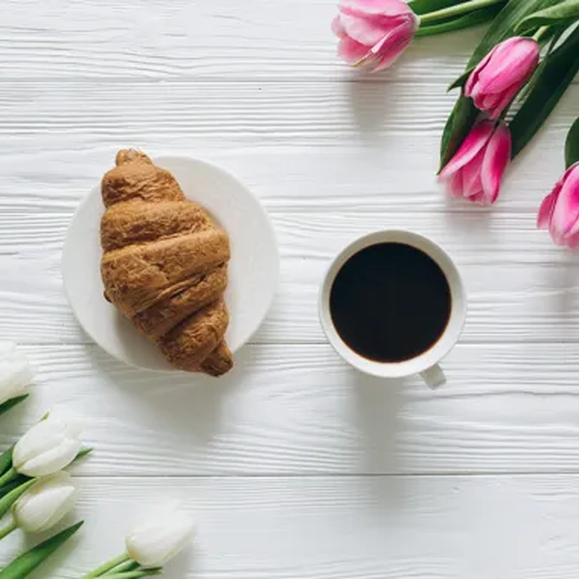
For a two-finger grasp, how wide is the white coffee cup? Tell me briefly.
The true width of the white coffee cup is 3.4 in.
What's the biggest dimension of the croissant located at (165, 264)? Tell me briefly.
Tip to tip, the croissant located at (165, 264) measures about 5.7 in.
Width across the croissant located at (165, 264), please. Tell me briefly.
Side to side, the width of the croissant located at (165, 264) is about 3.1 in.
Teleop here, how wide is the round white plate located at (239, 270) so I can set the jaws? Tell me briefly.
The width across the round white plate located at (239, 270) works out to 5.2 in.
